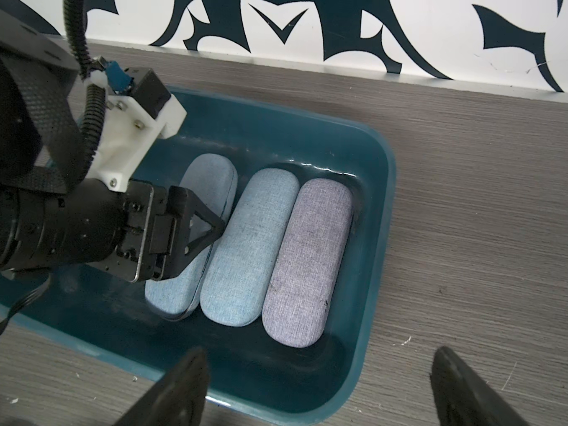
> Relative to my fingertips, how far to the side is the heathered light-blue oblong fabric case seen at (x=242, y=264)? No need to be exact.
8 centimetres left
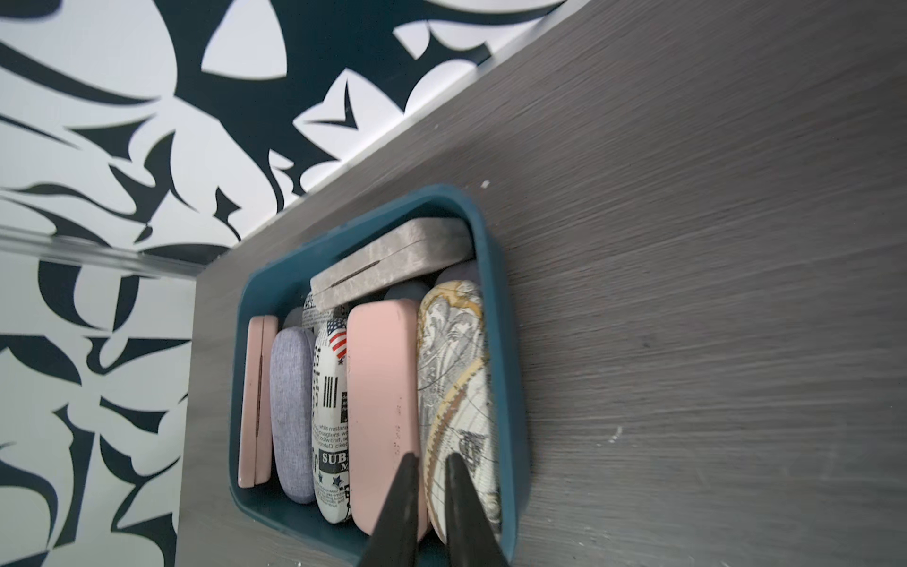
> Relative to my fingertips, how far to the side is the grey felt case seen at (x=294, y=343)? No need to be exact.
14 centimetres left
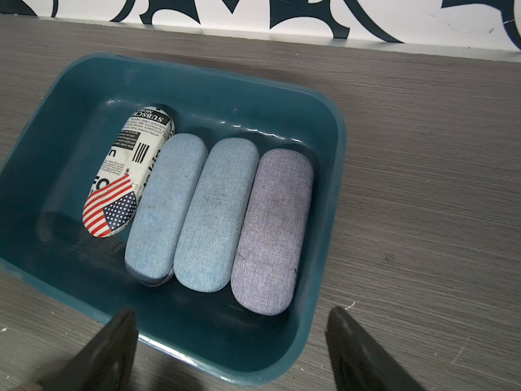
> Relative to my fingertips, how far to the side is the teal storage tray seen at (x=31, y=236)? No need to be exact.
24 centimetres left
